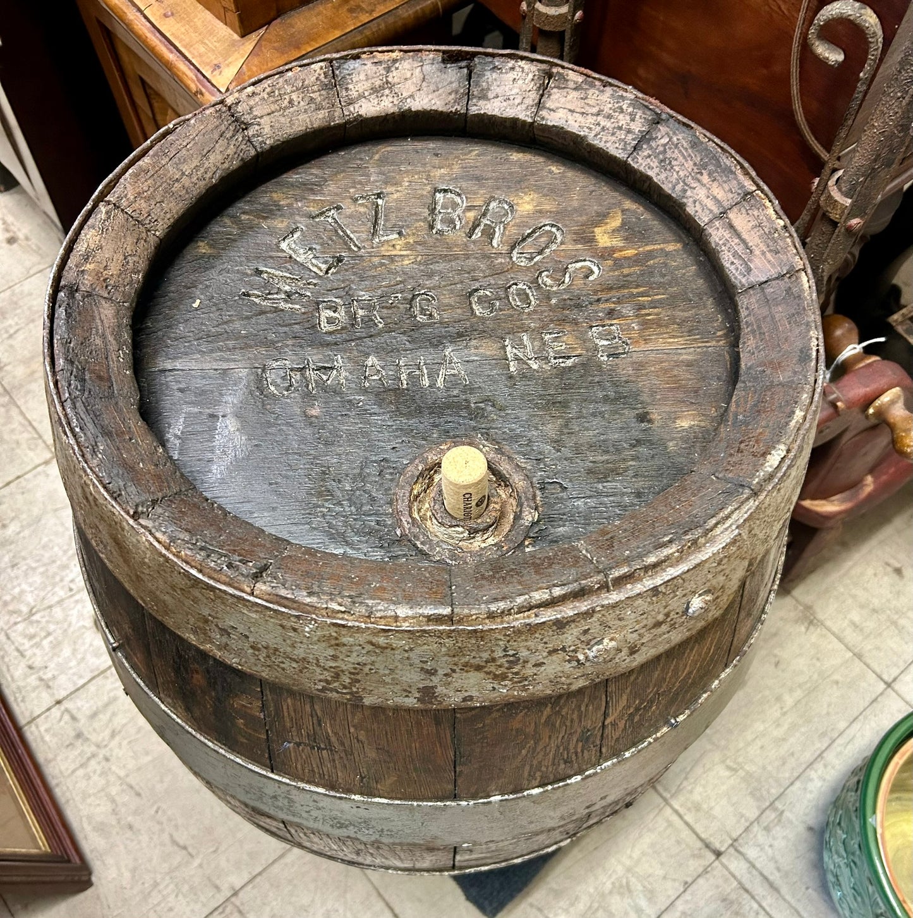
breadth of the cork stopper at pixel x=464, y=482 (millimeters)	22
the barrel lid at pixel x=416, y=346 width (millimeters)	403
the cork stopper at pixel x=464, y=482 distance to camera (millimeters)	680
